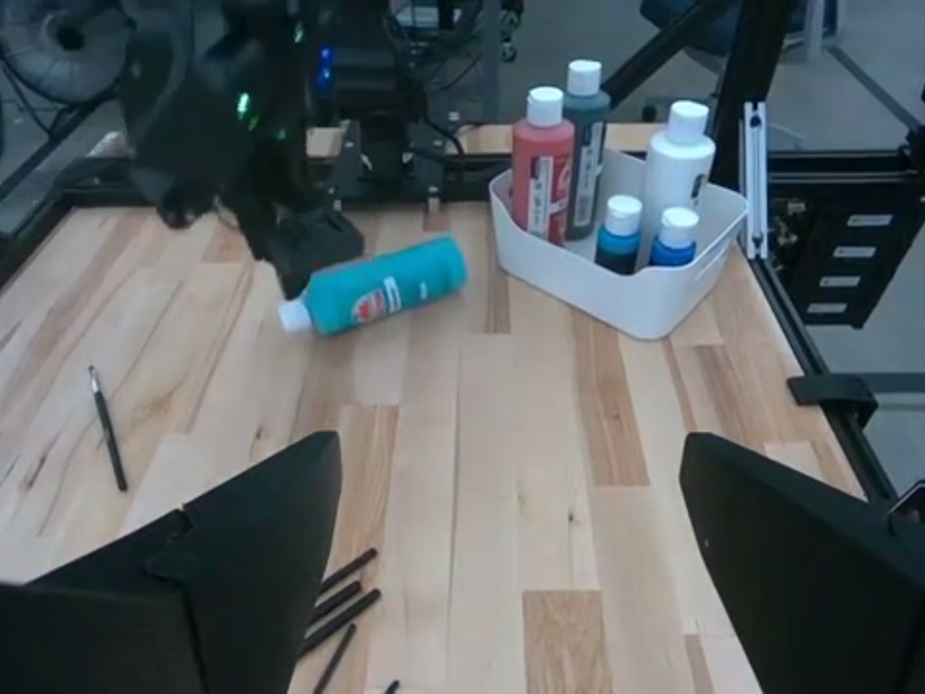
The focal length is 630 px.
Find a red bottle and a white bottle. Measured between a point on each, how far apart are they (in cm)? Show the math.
Red bottle: pixel (544, 133), depth ≈ 49.7 cm
White bottle: pixel (677, 160), depth ≈ 46.6 cm
Offset across the image ≈ 10.1 cm
Depth offset = 49.7 - 46.6 = 3.1 cm
Total distance = √(offset across the image² + depth offset²) = √(10.1² + 3.1²) = 10.6 cm
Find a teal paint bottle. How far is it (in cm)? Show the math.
Pixel: (363, 290)
Edge pixels: (280, 318), (461, 257)
Size in pixels = √((461 - 280)² + (318 - 257)²) = 191 px
Real size ≈ 17.0 cm
Distance = focal length × real size / size in pixels = 630 × 17.0 / 191 = 56.1 cm
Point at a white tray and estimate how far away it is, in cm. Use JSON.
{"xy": [642, 301], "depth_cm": 49.7}
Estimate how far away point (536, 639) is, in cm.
35.4
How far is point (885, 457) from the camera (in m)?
1.45
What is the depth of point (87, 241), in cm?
65.6
